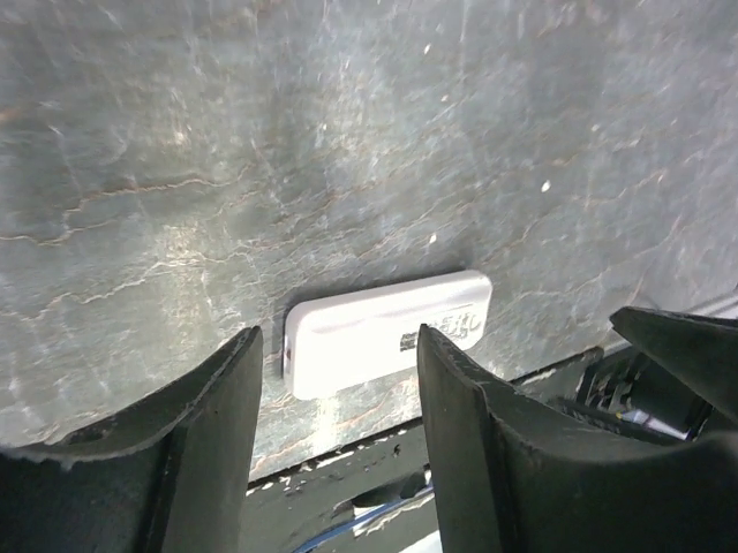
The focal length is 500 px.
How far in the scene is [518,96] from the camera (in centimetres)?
27.8

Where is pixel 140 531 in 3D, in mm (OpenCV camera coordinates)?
(-28, 31, 59)

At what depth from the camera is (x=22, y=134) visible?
0.148 metres

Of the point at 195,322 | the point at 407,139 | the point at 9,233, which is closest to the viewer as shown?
the point at 9,233

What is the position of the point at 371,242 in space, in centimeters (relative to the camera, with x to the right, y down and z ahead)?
(0.1, -1.7, 25.1)

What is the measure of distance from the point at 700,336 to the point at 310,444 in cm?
19.5

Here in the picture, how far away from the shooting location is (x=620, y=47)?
320mm

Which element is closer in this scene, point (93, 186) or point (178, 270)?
point (93, 186)

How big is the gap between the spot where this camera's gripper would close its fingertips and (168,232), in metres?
0.086

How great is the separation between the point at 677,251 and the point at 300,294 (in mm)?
424

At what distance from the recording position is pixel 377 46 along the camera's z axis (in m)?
0.213

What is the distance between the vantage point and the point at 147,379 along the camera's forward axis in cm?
20.2

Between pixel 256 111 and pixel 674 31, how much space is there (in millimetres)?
320

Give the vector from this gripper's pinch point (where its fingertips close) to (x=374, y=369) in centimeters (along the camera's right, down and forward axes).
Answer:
(1.1, 2.8, 10.6)

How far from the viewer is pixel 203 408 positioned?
0.088 metres

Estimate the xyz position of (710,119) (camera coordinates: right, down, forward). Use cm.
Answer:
(29.2, -13.5, 43.4)

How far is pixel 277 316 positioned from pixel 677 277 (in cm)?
46.1

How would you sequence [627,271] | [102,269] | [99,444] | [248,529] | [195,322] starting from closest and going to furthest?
[99,444]
[102,269]
[195,322]
[248,529]
[627,271]

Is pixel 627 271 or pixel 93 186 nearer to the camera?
pixel 93 186

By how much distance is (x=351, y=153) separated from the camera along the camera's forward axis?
0.737 ft

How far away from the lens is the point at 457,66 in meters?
0.244

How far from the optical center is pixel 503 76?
0.873ft

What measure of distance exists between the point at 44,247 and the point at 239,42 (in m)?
0.099

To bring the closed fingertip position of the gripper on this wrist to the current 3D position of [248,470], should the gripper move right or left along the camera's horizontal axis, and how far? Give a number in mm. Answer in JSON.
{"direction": "left", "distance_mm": 21}

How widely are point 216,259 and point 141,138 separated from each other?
56 mm

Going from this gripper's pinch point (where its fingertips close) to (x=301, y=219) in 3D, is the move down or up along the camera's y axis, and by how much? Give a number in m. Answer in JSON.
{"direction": "up", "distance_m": 0.045}

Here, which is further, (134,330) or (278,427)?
(278,427)
